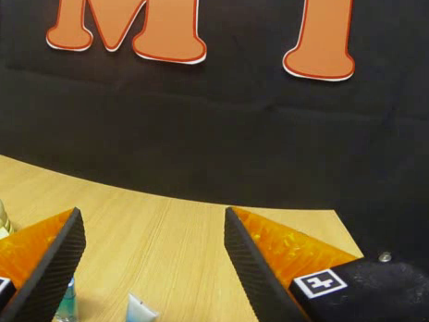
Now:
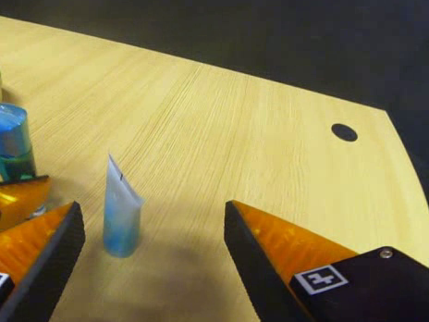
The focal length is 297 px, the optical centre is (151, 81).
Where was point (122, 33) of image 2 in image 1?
[100, 175]
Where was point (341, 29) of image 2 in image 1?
[288, 160]
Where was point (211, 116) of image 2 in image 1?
[186, 246]
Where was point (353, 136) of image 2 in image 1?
hidden
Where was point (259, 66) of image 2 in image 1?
[221, 196]
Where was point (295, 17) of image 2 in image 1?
[248, 157]
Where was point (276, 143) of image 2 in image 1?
hidden
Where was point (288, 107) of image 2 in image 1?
hidden
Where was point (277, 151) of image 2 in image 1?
hidden
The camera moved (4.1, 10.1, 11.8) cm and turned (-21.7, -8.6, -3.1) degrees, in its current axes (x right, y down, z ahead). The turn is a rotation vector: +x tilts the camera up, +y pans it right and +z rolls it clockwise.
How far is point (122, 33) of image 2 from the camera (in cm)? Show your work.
In image 1: (100, 175)
Lens distortion: too large to triangulate
Depth by eye ≈ 64.9 cm
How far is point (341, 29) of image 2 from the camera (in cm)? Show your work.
In image 1: (288, 160)
Lens distortion: too large to triangulate
Depth by eye ≈ 44.3 cm
